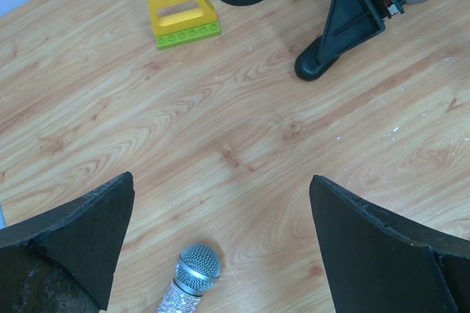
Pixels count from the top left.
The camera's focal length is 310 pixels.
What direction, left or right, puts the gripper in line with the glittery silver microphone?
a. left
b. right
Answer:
a
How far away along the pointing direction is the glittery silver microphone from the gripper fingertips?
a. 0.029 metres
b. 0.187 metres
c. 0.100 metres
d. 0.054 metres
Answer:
a
